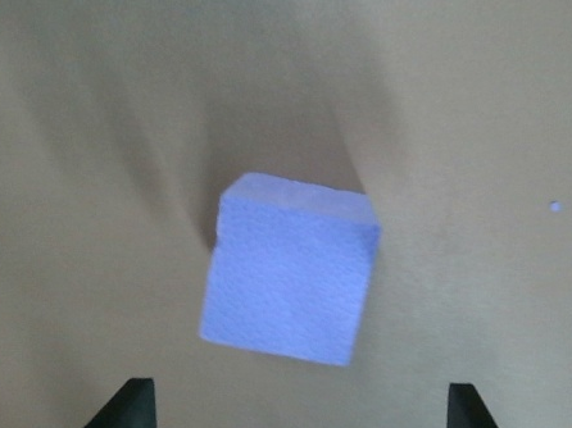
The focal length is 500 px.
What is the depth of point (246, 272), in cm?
18.5
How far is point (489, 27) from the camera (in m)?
0.220
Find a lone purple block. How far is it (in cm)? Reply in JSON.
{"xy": [290, 272], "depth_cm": 18.5}
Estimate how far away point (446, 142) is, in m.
0.233
